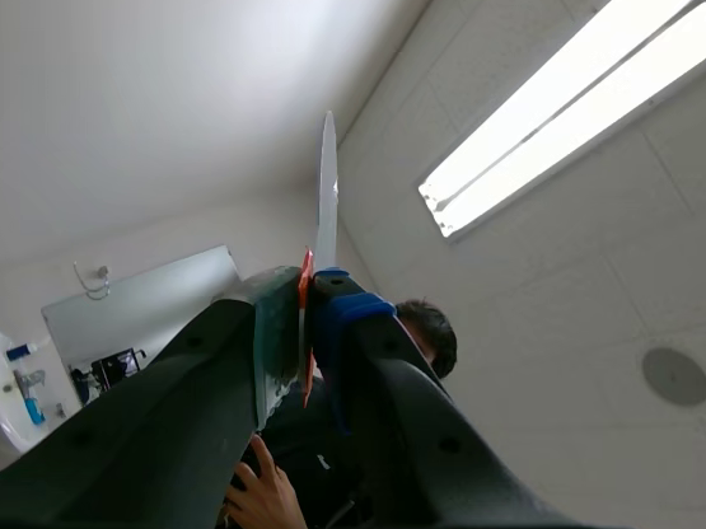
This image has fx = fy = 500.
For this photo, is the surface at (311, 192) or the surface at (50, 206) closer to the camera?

the surface at (50, 206)

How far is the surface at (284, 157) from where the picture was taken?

7.9 feet

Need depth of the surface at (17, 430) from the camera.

6.1 feet

